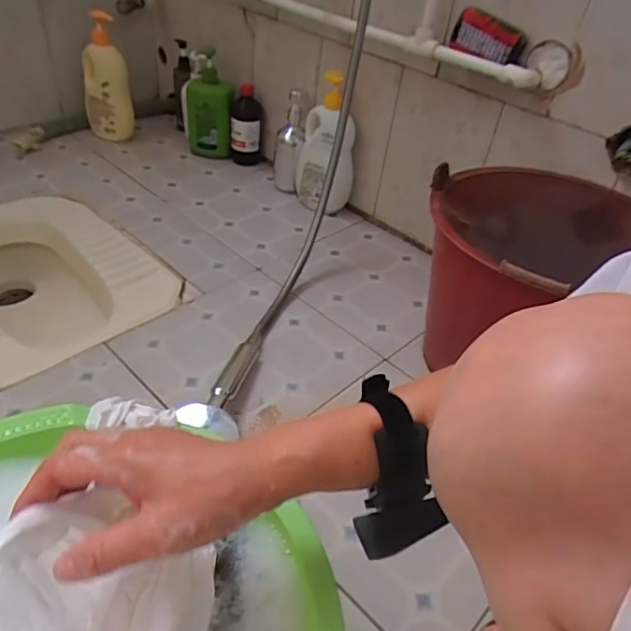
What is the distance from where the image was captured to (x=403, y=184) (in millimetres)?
1050

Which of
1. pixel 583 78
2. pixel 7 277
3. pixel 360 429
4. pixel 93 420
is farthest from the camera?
pixel 7 277

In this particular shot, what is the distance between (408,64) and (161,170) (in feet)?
1.945

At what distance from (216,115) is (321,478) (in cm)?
101.0

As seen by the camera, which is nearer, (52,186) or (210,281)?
(210,281)

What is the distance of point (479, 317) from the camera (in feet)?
2.346

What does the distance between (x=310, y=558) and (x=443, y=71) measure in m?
0.722

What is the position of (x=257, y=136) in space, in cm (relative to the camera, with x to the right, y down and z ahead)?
(-13.1, -40.5, 119.9)

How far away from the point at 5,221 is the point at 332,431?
899 millimetres

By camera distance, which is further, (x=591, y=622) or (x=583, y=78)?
(x=583, y=78)

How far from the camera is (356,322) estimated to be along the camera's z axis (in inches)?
34.16

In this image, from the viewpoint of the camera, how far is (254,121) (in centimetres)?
116.3

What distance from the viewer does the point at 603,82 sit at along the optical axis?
719 millimetres

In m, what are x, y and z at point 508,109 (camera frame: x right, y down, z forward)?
(0.291, -0.311, 0.805)

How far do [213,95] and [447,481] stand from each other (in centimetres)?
107.1

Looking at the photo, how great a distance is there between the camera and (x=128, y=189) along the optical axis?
1108 millimetres

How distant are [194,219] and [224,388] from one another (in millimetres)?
473

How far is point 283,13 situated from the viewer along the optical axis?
40.48 inches

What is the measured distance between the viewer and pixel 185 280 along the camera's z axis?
3.004 feet

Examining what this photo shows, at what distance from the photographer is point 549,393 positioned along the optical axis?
19.3 cm

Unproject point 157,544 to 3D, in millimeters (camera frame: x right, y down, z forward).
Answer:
(-88, 127, 295)

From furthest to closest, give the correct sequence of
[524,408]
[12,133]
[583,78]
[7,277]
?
[12,133]
[7,277]
[583,78]
[524,408]

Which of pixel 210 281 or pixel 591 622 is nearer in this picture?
pixel 591 622
